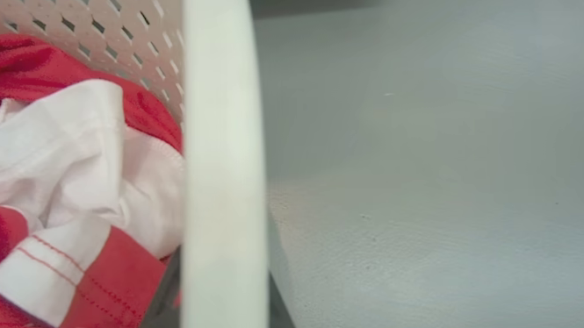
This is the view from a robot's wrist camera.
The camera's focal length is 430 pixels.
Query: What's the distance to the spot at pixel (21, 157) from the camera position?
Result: 15.6 centimeters.
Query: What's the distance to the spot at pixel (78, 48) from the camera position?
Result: 19.1 centimeters.
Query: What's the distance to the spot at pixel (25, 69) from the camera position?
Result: 18.2 centimeters.
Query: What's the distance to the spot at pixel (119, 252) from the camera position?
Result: 15.3 centimeters.
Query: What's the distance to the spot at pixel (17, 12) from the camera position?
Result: 17.7 centimeters.
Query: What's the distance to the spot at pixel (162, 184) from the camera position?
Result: 18.2 centimeters.
